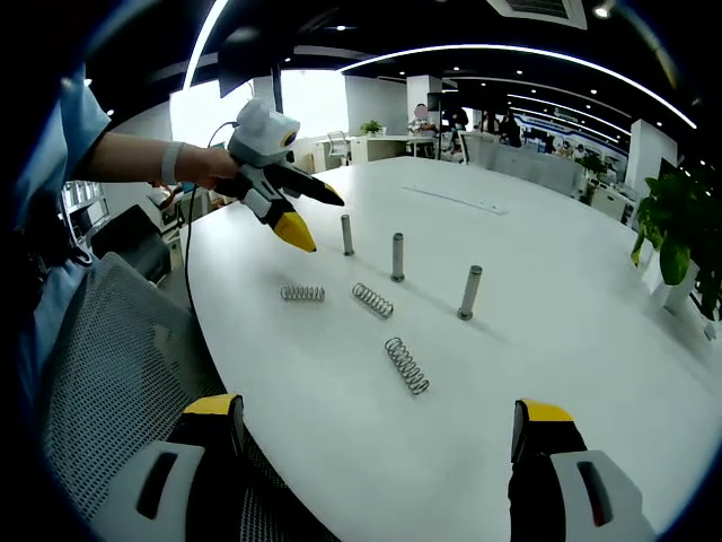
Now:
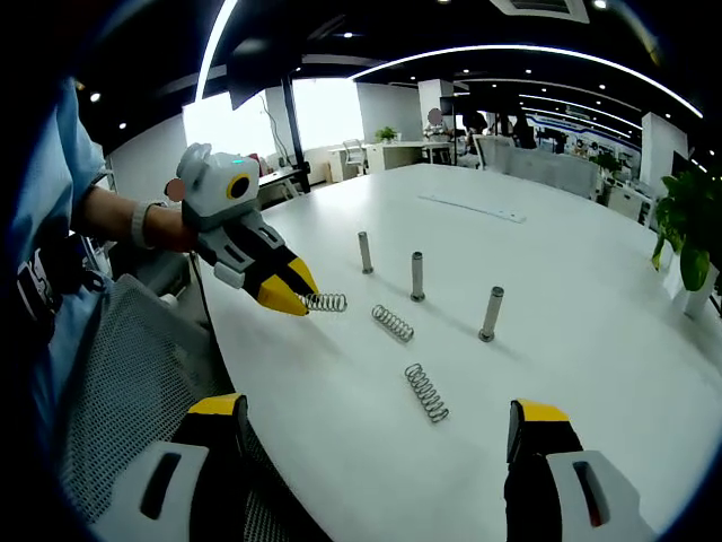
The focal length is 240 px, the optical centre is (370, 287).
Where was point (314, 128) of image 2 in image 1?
[299, 118]
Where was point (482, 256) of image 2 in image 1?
[461, 243]
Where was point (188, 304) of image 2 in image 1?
[169, 291]
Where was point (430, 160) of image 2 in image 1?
[413, 154]
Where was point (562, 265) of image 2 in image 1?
[541, 255]
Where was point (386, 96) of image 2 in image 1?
[373, 90]
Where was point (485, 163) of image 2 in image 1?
[469, 158]
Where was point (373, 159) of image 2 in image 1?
[357, 152]
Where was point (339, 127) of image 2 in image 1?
[324, 118]
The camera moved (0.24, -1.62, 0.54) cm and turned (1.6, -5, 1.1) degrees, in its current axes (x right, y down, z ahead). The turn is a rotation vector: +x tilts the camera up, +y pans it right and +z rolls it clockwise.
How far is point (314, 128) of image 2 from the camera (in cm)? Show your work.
Same point in image 1: (299, 118)
Lens distortion: too large to triangulate
Estimated depth ~ 372.5 cm
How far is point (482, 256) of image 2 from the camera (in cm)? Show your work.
Same point in image 1: (461, 243)
Lens distortion: too large to triangulate
Estimated depth ~ 33.8 cm
